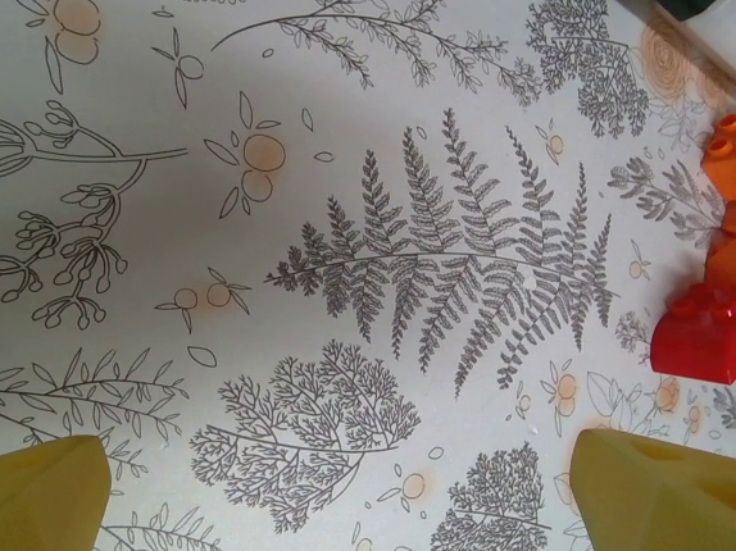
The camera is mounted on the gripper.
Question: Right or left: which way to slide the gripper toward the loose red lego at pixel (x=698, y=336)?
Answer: Right!

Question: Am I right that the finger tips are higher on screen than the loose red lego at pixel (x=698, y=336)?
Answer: No.

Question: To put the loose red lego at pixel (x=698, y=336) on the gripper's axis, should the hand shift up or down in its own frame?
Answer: Move the gripper down.

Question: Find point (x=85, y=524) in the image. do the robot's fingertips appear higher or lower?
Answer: The robot's fingertips are higher in the image.

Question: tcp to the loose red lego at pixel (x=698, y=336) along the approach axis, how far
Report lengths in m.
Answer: That'd be 0.114m.

